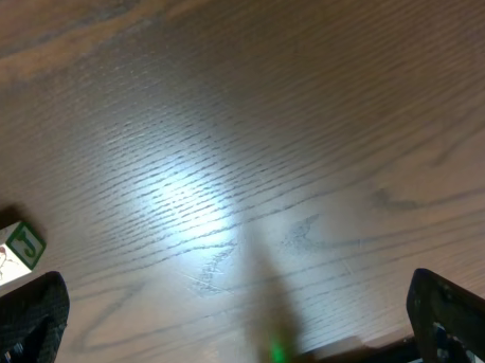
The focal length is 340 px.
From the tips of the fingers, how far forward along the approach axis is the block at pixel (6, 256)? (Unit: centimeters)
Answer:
12.1 cm
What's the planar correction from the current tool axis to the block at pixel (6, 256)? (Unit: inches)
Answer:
Left by 6.3 in, then down by 3.2 in
